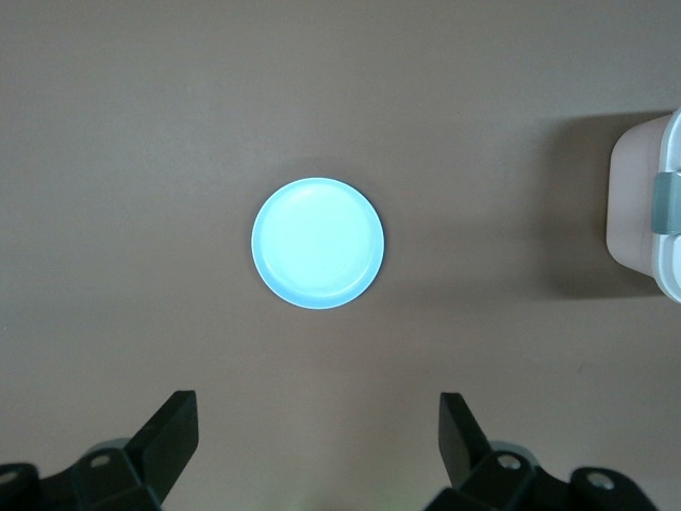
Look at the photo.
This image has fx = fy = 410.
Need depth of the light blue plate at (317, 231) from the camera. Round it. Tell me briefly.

About 59 cm.

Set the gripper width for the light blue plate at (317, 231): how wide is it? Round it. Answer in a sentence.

I'd say 19 cm.

